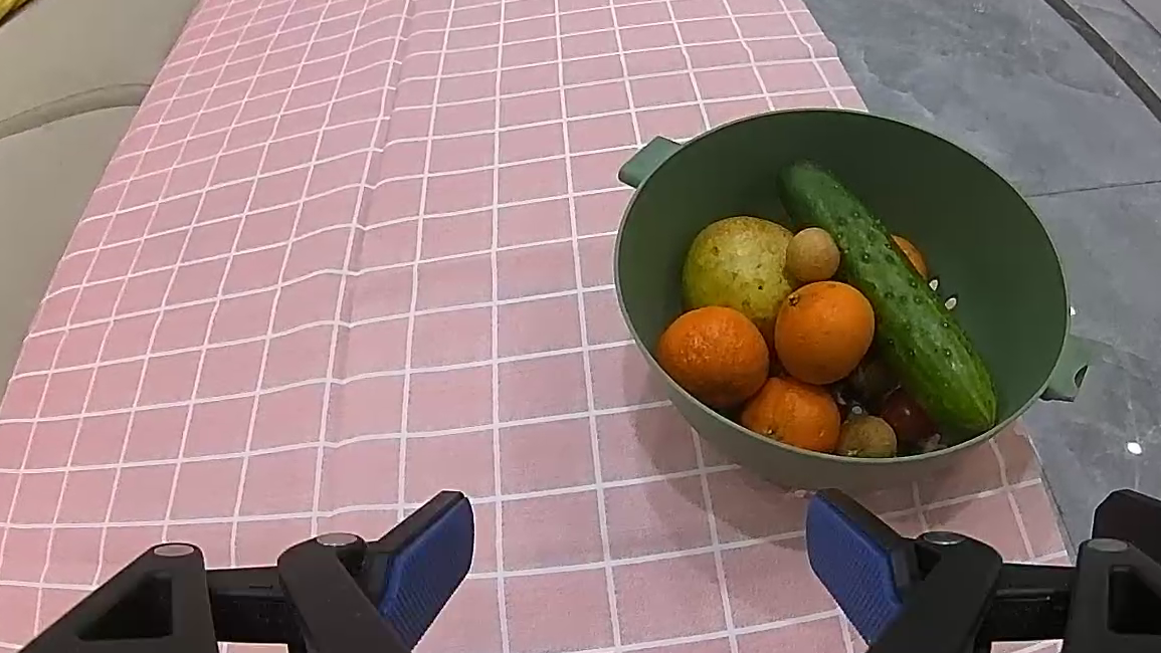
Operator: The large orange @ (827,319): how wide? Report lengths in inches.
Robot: 1.6 in
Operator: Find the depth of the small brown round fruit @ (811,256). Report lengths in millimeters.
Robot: 319 mm
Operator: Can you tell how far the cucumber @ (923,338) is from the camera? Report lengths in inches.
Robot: 11.7 in
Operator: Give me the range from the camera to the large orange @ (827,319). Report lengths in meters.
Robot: 0.297 m
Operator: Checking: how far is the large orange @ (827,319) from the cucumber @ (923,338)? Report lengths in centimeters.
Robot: 4.3 cm
